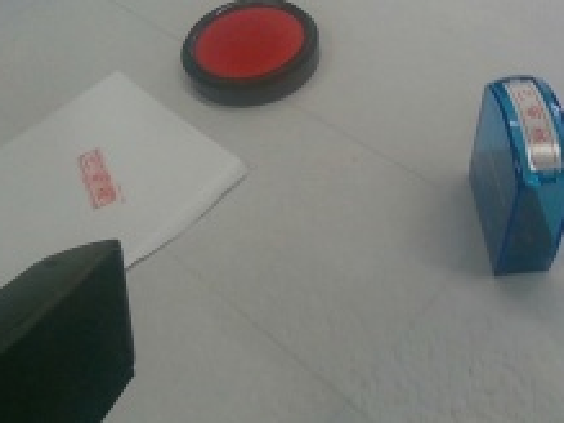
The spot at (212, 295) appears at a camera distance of 8.7 in.
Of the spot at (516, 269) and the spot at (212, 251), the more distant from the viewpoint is the spot at (212, 251).
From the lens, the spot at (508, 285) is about 7.8 in away.
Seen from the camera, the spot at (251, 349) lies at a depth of 8.1 in.
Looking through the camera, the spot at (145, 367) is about 8.2 in away.
